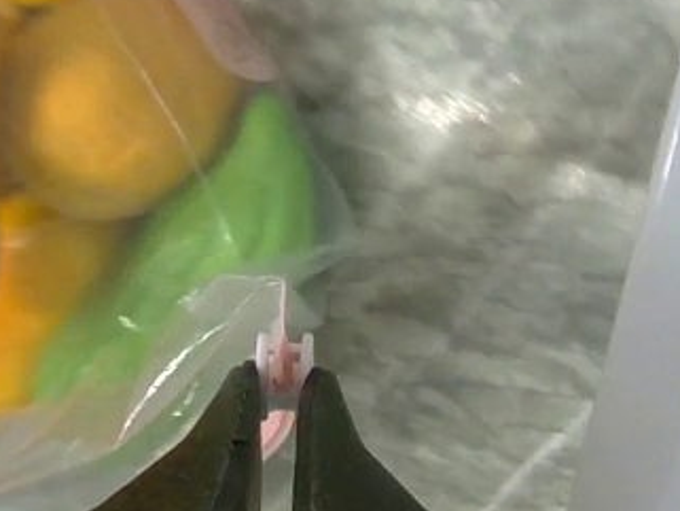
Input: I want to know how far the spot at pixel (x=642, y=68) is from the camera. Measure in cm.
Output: Somewhere near 18.2 cm.
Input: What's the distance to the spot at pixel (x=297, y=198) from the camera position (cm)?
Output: It's 21.0 cm away.
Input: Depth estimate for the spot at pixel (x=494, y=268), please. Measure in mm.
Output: About 218 mm from the camera.
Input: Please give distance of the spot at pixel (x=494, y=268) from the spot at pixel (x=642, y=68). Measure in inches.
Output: Close to 2.4 in.
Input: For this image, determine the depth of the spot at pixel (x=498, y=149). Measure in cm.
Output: Somewhere near 20.6 cm.
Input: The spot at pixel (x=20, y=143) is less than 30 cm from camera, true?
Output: Yes.
